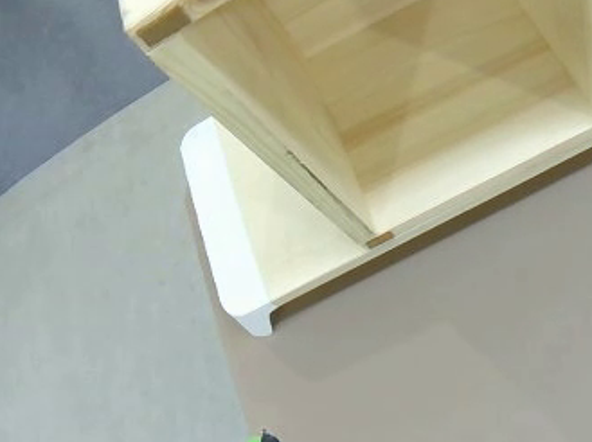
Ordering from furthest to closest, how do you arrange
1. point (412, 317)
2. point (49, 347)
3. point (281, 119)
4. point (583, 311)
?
point (49, 347), point (412, 317), point (583, 311), point (281, 119)

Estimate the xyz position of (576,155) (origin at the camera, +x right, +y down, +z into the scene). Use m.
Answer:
(0.224, -0.055, 0.489)

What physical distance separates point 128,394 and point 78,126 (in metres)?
0.88

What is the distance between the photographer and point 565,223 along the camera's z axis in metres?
0.48

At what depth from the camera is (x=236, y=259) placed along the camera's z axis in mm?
524

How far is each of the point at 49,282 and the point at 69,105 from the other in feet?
1.96

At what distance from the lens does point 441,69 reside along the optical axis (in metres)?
0.49

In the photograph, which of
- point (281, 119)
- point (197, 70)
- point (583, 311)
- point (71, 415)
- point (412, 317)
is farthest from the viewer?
point (71, 415)

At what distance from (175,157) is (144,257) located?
0.938 ft

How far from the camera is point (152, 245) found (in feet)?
5.54

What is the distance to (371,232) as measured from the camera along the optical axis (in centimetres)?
46.7

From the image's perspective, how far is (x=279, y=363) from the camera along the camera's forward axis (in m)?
0.54

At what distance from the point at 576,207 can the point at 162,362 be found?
1.26m

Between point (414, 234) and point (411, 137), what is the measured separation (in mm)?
73

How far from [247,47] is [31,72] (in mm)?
2128

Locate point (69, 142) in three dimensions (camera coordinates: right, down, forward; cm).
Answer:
(-72.1, -24.8, 197.8)

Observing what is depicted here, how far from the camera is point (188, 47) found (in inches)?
10.33

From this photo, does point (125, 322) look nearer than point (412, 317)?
No

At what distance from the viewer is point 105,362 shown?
1631mm

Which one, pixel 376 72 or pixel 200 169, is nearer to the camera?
pixel 376 72

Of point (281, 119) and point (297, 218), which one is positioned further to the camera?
point (297, 218)

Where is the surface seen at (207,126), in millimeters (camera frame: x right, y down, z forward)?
(-80, -84, 578)

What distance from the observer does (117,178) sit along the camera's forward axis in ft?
5.98
